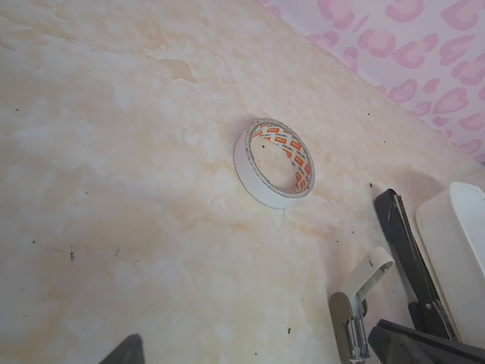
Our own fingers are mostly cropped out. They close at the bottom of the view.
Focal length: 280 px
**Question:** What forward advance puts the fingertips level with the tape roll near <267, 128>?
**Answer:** 9.8 in

